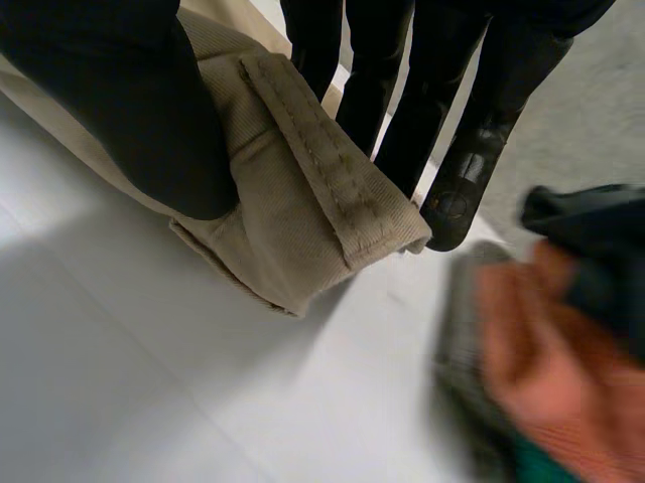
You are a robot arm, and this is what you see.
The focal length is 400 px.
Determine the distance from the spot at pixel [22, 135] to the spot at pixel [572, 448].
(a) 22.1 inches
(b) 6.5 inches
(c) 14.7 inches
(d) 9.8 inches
(d)
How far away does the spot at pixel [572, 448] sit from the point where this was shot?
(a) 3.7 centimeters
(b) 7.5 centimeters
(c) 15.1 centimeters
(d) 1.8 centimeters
(c)
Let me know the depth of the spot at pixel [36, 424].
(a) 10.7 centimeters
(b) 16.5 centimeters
(a)
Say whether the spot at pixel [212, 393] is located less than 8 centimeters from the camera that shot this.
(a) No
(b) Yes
(a)
